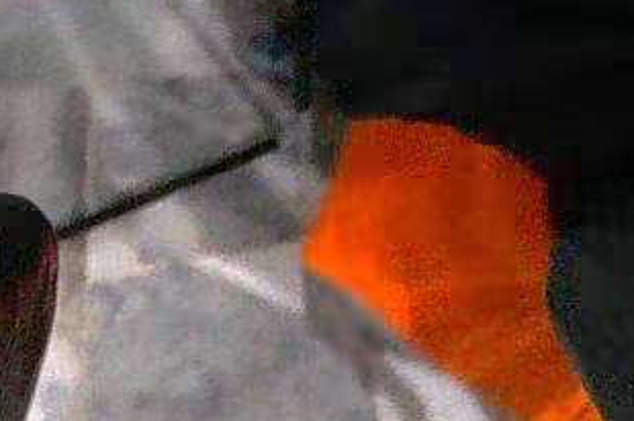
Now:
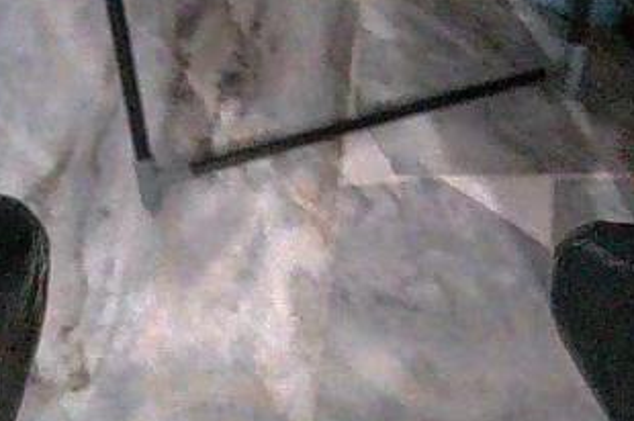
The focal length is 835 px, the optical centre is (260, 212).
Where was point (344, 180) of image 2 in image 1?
[91, 280]
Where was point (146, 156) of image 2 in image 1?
out of view
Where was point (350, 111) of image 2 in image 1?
[91, 204]
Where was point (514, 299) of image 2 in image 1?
[276, 376]
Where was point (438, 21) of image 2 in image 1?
[171, 101]
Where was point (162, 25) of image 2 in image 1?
out of view
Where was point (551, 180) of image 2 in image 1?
[297, 248]
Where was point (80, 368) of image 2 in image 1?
out of view
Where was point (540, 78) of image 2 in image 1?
[275, 147]
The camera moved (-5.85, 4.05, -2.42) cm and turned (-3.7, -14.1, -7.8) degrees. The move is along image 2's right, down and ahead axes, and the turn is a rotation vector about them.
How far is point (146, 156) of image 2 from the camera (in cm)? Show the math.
Same point in image 1: out of view, so can't triangulate
Depth ≈ 85.5 cm
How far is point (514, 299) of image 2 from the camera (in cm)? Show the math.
Same point in image 1: (276, 376)
Lens distortion: small
Corrected for the turn = (276, 376) rotated by (3.7, 14.1, 7.8) degrees = (465, 340)
Shift in x = 465 − 514 = -49 px
Pixels from centre = 465 − 260 = 205 px
Depth = (focal length × move right − pixels from centre × move ahead) ÷ shift = (835 × (-5.85) − 205 × (-2.42)) ÷ (-49) = (-4884.75 − (-496.1)) ÷ (-49) = -4388.65 ÷ (-49) = 89.6 cm
